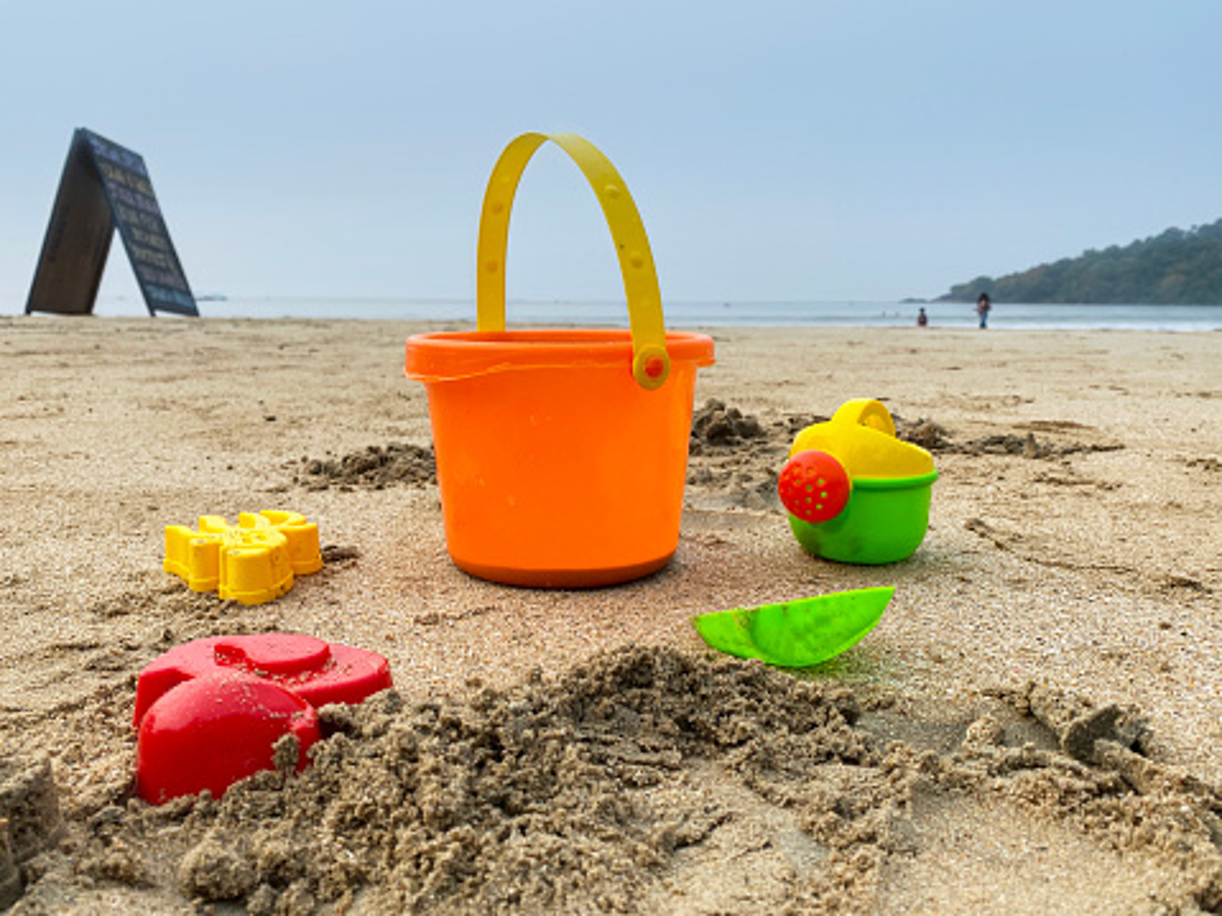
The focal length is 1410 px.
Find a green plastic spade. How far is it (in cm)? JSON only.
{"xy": [797, 626], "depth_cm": 69.7}
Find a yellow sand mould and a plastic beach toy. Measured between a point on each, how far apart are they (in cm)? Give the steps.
Yellow sand mould: pixel (243, 554), depth ≈ 77.3 cm
Plastic beach toy: pixel (559, 414), depth ≈ 77.0 cm
Difference in the image plane ≈ 18.9 cm
Depth difference = 77.3 - 77.0 = 0.3 cm
Total distance = sqrt(difference in the image plane^2 + depth difference^2) = sqrt(18.9^2 + 0.3^2) = 18.9 cm
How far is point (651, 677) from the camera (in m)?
0.656
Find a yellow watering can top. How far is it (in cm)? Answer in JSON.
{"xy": [866, 442], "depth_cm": 84.3}
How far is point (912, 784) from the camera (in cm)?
58.7
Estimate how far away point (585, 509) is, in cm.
78.9
